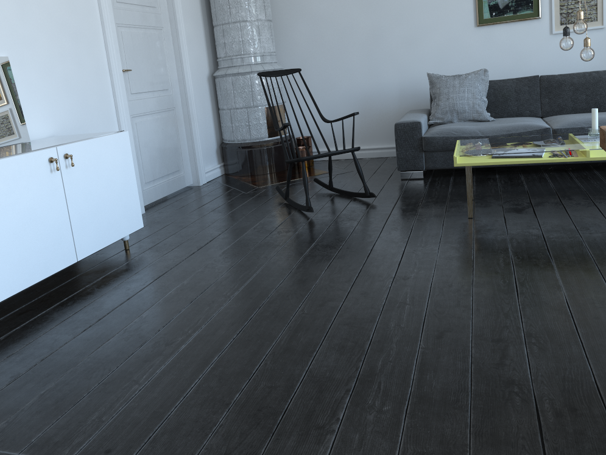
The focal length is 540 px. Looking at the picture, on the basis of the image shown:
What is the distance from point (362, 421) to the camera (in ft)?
5.15

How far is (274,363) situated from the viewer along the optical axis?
1913 millimetres

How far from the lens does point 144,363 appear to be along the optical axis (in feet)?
6.57

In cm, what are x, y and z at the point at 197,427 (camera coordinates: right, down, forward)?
(-31, 57, 162)

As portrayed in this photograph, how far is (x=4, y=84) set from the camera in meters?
2.99

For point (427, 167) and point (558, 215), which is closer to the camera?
point (558, 215)

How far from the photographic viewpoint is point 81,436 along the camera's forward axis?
1640 mm

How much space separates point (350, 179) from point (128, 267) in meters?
2.25

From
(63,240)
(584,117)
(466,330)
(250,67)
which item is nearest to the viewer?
(466,330)

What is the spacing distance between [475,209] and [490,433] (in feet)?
7.00

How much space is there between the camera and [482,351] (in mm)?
1849

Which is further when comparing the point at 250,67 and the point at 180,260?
the point at 250,67

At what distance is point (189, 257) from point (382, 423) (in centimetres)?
181

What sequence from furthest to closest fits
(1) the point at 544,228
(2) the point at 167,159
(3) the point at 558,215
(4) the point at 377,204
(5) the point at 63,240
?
(2) the point at 167,159, (4) the point at 377,204, (3) the point at 558,215, (1) the point at 544,228, (5) the point at 63,240

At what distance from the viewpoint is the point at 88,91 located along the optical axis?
3672mm

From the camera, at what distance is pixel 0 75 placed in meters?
2.97

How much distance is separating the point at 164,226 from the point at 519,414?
9.23 feet

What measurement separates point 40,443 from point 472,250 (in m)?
2.01

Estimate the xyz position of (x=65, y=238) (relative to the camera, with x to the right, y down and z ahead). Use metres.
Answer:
(-1.22, 0.05, 2.76)

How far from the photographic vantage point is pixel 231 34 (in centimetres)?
503

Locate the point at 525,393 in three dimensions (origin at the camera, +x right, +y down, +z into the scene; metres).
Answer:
(0.64, 0.47, 1.61)

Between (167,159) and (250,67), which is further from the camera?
(250,67)

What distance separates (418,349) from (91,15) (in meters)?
3.24
